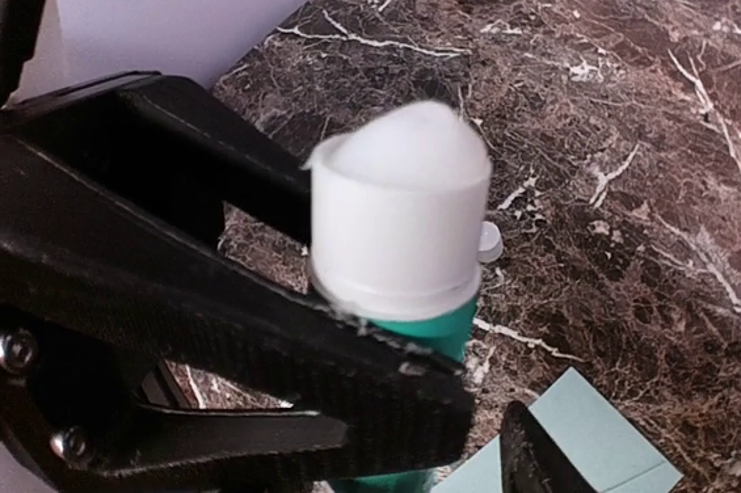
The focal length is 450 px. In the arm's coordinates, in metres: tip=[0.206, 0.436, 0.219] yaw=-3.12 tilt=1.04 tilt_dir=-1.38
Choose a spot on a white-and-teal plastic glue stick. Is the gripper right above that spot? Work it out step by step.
White-and-teal plastic glue stick: at (400, 184)
Going straight down, the gripper lands at: (406, 423)
Error right in the image ≈ 0.017 m
Error up in the image ≈ 0.020 m
Image right, in the arm's axes = (cos(yaw), sin(yaw)) = (cos(-3.12), sin(-3.12)) = (-1.000, -0.022)
Image up, in the arm's axes = (-sin(yaw), cos(yaw)) = (0.022, -1.000)
Move = error right × image right + error up × image up = 0.017 × (-1.000, -0.022) + 0.020 × (0.022, -1.000) = (-0.017, -0.020) m
New position = tip + move = (0.206, 0.436) + (-0.017, -0.020) = (0.189, 0.416) m
Distance to move = √((-0.017)² + (-0.020)²) = 0.026 m
Lined up (within 0.02 m)? 0.026 ≥ 0.02, so no
